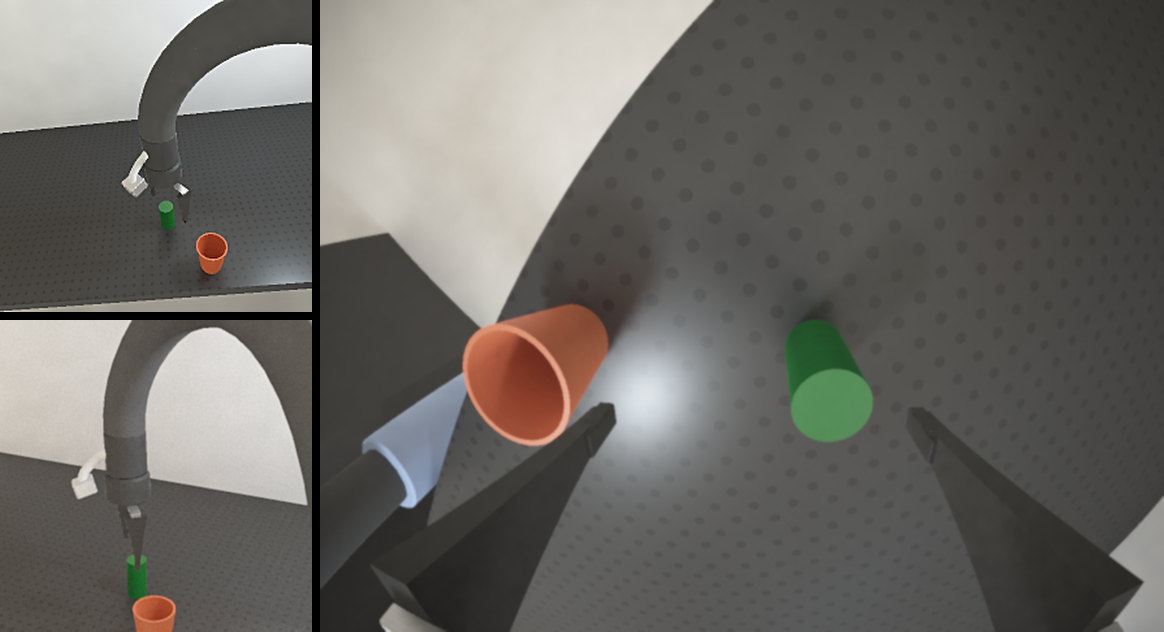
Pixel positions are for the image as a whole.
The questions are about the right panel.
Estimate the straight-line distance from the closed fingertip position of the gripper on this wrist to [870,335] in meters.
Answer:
0.127

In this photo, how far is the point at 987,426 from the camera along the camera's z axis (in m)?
0.247

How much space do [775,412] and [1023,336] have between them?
0.179 meters

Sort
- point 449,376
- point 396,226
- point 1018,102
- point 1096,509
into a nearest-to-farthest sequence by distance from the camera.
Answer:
point 1018,102 < point 1096,509 < point 449,376 < point 396,226

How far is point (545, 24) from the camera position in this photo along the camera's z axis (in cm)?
78.7

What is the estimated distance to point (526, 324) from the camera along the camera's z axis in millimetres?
173

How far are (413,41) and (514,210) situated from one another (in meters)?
0.799

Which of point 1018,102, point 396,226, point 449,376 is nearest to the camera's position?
point 1018,102

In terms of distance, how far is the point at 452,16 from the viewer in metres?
0.769

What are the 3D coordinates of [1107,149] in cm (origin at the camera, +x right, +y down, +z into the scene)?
(26.2, -12.0, 18.6)

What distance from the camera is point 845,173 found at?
0.688ft

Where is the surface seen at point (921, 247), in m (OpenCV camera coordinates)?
(0.106, -0.040, 0.218)

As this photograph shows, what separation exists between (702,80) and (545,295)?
165mm

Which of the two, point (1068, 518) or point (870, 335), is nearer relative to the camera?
point (870, 335)

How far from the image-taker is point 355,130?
871 millimetres

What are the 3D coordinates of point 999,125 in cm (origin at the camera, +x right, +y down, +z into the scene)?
(15.8, -11.7, 19.3)

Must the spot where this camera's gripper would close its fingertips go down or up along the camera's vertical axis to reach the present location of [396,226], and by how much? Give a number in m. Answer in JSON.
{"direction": "up", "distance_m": 0.331}

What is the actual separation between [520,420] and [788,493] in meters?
0.187

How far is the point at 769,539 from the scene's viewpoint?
11.20 inches

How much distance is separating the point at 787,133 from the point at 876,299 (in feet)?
0.354

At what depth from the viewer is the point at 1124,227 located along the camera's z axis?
199 millimetres

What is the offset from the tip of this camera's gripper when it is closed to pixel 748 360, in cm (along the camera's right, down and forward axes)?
(-0.3, -0.8, 11.1)

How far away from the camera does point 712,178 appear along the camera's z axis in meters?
0.215

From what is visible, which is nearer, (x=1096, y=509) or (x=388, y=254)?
(x=1096, y=509)

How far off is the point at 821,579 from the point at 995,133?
1.213 ft

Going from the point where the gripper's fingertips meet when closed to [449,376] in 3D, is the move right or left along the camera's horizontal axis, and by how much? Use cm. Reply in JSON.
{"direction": "left", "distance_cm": 80.7}
